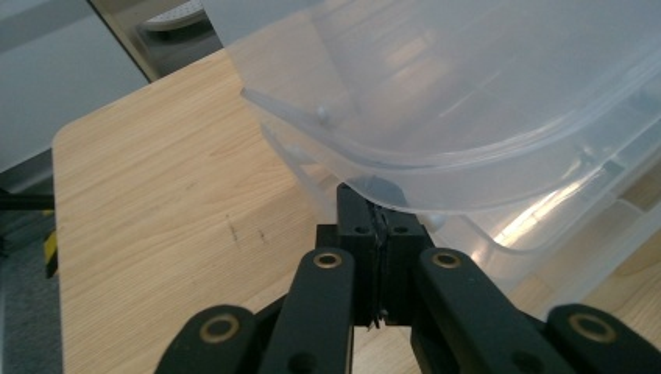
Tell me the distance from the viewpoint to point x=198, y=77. 0.431 m
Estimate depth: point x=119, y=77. 1.250 m
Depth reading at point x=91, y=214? 0.329 m
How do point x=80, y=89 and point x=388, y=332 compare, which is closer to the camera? point x=388, y=332
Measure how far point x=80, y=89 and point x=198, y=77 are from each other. 1.093 m
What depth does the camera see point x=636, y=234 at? 0.226 m
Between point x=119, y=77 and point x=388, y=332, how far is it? 1.413 m
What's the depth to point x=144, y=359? 0.239 m
